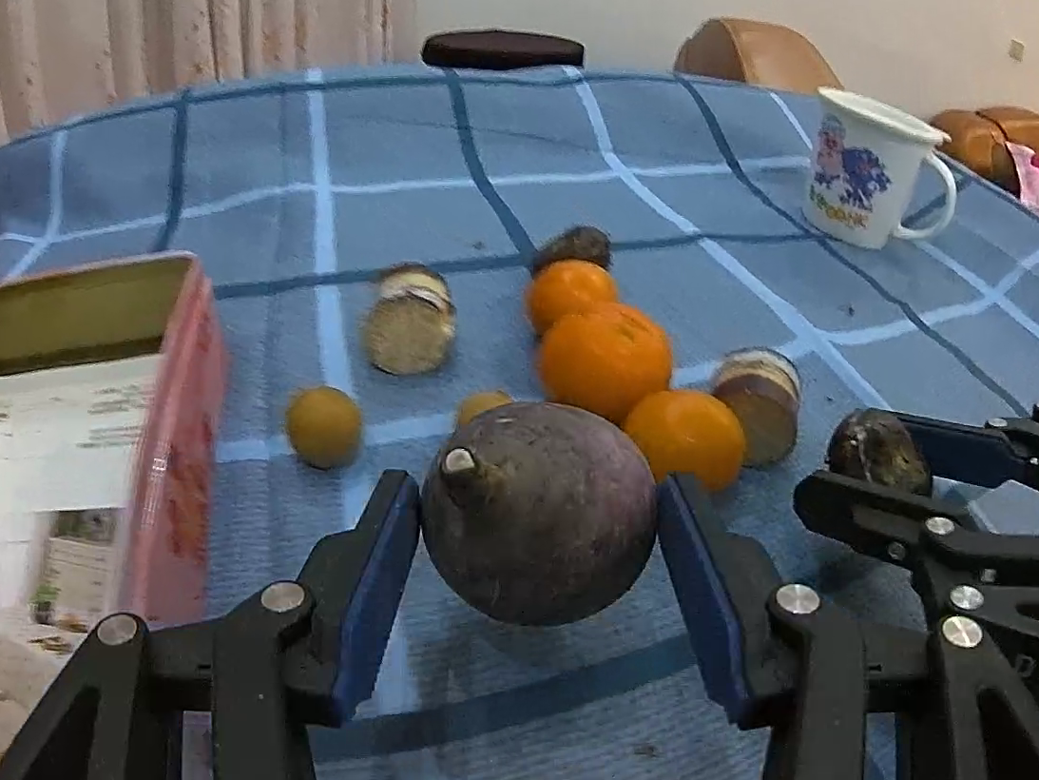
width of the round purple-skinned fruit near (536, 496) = 46 mm
